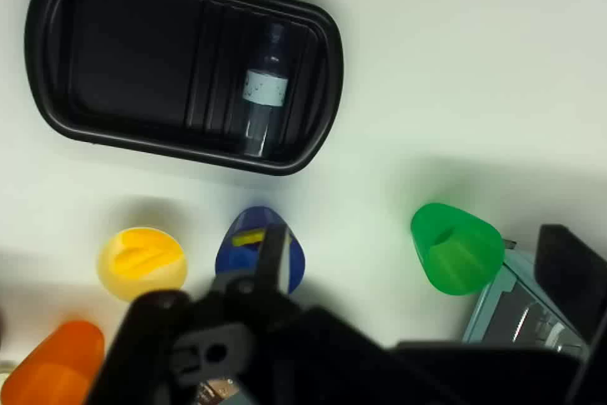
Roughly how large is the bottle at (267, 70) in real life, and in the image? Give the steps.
Real size ~ 11.8 cm
Edges: (254, 156), (275, 23)
Size in the image = sqrt((275 - 254)**2 + (156 - 23)**2) = 135 px
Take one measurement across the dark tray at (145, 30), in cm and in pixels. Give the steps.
Real size ~ 25.8 cm
Edges: (25, 34), (341, 90)
Size in the image = sqrt((341 - 25)**2 + (90 - 34)**2) = 321 px
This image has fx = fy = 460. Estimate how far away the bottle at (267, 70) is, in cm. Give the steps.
Distance = focal length * real size / size in the image = 460 * 11.8 / 135 = 40.2 cm
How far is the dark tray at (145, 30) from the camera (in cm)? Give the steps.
Distance = focal length * real size / size in the image = 460 * 25.8 / 321 = 37.0 cm
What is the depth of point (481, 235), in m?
0.430
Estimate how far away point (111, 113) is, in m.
0.417
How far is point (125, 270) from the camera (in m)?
0.442
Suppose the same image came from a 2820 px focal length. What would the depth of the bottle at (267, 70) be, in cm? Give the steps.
Distance = focal length * real size / size in the image = 2820 * 11.8 / 135 = 246.5 cm
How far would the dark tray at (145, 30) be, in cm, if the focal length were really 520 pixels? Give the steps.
Distance = focal length * real size / size in the image = 520 * 25.8 / 321 = 41.8 cm
